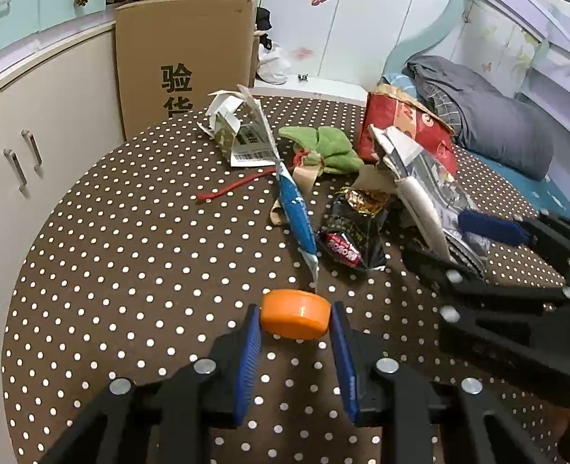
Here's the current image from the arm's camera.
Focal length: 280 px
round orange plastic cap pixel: [296, 314]
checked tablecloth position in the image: checked tablecloth not found
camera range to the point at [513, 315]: 8.0 cm
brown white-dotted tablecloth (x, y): [130, 265]
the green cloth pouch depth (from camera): 21.8 cm
